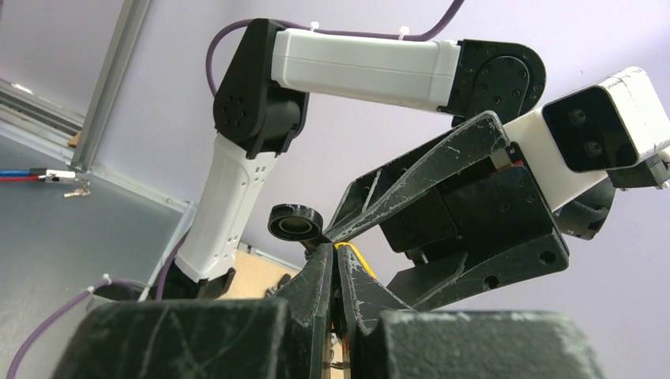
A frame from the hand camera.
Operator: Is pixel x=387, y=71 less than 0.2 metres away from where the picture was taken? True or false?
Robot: False.
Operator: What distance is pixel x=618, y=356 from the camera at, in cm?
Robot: About 67.0 centimetres from the camera.
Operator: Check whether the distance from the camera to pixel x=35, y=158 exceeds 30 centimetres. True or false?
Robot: True.
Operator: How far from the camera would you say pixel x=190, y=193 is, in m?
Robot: About 0.750 metres from the camera.
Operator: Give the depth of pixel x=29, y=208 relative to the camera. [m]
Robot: Its depth is about 0.538 metres.
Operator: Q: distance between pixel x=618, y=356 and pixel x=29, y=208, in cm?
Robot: About 109.1 centimetres.
